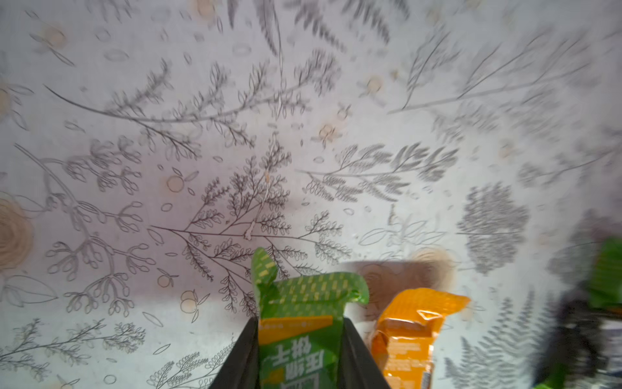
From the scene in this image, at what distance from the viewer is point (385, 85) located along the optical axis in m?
0.130

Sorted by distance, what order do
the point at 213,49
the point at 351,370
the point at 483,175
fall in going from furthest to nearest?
the point at 483,175 > the point at 213,49 > the point at 351,370

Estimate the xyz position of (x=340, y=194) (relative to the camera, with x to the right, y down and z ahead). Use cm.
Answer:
(2.3, -0.4, 13.3)

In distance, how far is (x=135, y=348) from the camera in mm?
126

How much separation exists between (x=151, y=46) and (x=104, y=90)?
0.107 ft

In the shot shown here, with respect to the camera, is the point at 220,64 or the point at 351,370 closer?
the point at 351,370

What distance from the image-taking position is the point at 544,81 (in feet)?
0.466

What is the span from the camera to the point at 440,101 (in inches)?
5.32

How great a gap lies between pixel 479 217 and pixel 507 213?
2.2 cm

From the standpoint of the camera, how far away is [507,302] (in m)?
0.154

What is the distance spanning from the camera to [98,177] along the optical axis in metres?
0.116

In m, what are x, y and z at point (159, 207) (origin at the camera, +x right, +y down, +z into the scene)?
(-0.080, 0.003, 0.121)

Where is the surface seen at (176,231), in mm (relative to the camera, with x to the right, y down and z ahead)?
(-72, 16, 123)

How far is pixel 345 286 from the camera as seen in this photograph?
0.279 feet

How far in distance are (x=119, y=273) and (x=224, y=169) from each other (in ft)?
0.262

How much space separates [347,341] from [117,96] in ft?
0.507

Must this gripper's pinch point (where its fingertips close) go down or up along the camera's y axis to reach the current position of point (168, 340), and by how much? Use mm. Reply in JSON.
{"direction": "down", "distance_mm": 26}

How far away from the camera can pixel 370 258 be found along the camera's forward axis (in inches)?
5.45

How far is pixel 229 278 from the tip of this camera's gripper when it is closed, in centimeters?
5.6

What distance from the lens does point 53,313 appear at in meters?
0.119

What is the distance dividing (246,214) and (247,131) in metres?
0.044

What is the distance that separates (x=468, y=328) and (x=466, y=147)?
0.385ft

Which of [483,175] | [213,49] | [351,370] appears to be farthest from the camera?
[483,175]

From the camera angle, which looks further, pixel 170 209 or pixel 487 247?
pixel 487 247

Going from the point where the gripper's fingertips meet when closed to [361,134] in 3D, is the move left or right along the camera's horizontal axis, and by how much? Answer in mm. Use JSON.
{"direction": "right", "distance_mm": 35}

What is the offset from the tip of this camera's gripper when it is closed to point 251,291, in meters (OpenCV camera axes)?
(-0.031, 0.000, 0.036)
